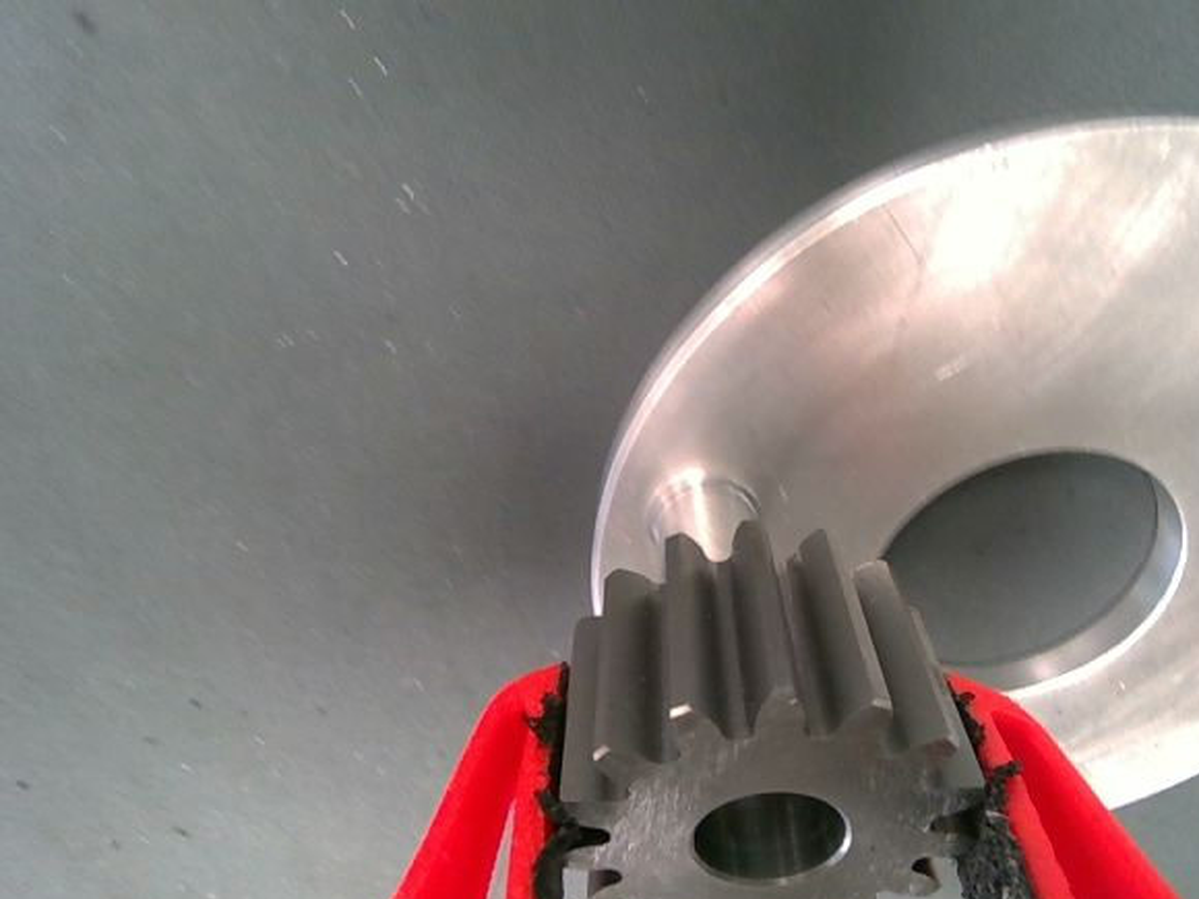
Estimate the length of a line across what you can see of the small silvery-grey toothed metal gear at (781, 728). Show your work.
Physical span ≈ 3.7 cm
Endpoints: (563, 767), (951, 698)
Apparent span = √((951 - 563)² + (767 - 698)²) = 394 px
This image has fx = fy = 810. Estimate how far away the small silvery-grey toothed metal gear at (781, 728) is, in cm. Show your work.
Distance from the camera = focal length · physical span / apparent span = 810 · 3.7 / 394 = 7.6 cm
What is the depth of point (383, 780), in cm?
15.7
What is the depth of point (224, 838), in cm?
16.5
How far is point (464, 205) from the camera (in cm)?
9.9
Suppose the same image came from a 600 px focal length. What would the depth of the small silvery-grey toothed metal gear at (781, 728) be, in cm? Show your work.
Distance from the camera = focal length · physical span / apparent span = 600 · 3.7 / 394 = 5.6 cm
